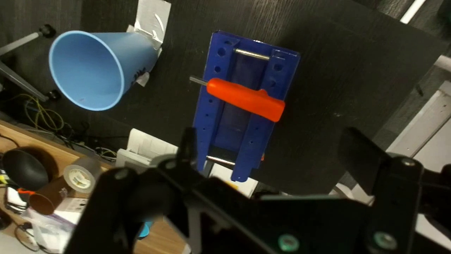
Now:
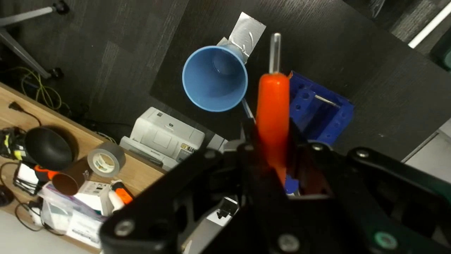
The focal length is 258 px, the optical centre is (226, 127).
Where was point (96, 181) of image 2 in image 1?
[80, 198]
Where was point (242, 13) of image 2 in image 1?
out of view
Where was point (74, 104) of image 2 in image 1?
[74, 123]
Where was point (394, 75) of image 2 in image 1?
[330, 39]
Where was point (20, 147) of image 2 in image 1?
[2, 171]
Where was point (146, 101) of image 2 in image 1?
hidden
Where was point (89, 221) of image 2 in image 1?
hidden
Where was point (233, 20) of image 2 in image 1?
[135, 3]
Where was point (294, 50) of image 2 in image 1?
[207, 27]
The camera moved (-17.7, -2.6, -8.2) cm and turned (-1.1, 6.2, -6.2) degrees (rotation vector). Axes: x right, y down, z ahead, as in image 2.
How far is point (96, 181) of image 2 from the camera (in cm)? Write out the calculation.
Match in image 1: (80, 198)
Lens distortion: small
Without the rotation = (80, 198) rotated by (1.1, -6.2, 6.2) degrees = (34, 179)
Disparity in x = 34 - 96 = -62 px
Pixels from centre = 34 - 226 = -192 px
Depth = (focal length · move right - pixels from centre · move ahead) / disparity = (258 · (-17.7) - (-192) · (-8.2)) / (-62) = (-4566.6 - 1574.4) / (-62) = -6141 / (-62) = 99.0 cm
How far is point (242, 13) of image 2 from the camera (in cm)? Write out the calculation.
Match in image 1: out of view, so can't triangulate
Estimated depth ≈ 46.2 cm
